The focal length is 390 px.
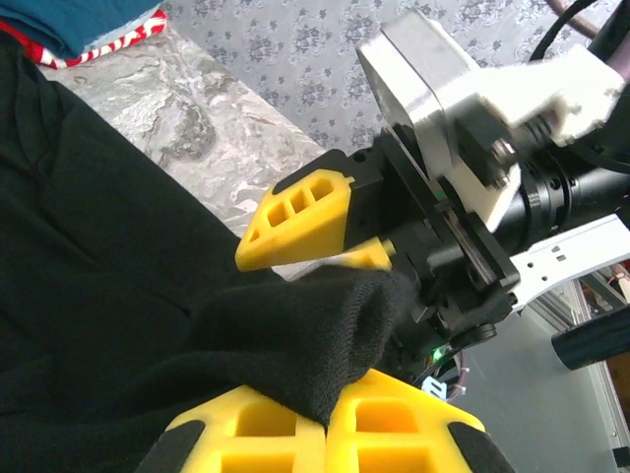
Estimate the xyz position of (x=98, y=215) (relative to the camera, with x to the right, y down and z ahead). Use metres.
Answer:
(-0.195, -0.019, 0.338)

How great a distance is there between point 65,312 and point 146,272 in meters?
0.072

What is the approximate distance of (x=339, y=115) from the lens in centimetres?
68.4

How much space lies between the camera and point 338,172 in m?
0.176

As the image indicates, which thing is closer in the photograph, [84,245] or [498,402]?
[84,245]

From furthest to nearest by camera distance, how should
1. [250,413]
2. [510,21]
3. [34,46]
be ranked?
[510,21] → [34,46] → [250,413]

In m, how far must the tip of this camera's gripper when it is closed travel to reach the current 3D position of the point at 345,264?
0.069

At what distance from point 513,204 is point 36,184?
14.24 inches

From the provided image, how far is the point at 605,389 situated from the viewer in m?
0.752

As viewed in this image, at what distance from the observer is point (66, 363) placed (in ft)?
0.886

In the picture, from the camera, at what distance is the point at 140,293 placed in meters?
0.328

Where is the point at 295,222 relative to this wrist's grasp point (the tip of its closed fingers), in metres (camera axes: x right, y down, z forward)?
(-0.012, -0.042, 0.082)

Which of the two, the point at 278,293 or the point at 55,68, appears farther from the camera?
the point at 55,68

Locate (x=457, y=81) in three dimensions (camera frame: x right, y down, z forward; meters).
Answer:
(0.038, -0.043, 0.106)

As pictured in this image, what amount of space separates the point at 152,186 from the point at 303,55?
38.9 centimetres

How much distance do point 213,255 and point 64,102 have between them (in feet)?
0.684

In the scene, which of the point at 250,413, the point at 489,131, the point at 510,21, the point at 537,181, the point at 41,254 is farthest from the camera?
the point at 510,21

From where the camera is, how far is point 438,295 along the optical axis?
0.172 metres

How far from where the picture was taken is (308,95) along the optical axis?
67.8cm

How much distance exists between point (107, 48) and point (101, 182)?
22.2 cm

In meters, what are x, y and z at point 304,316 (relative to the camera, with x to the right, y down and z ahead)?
(-0.003, 0.016, 0.078)

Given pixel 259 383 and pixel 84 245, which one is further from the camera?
pixel 84 245

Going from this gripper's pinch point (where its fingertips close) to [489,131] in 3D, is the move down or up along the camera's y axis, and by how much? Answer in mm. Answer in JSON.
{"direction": "up", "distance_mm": 65}

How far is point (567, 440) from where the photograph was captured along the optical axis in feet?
1.953

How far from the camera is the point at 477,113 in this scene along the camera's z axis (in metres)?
0.107

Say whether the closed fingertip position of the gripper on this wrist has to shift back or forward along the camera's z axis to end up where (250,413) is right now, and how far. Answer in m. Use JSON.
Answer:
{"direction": "back", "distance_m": 0.022}

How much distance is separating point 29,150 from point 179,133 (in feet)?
0.566
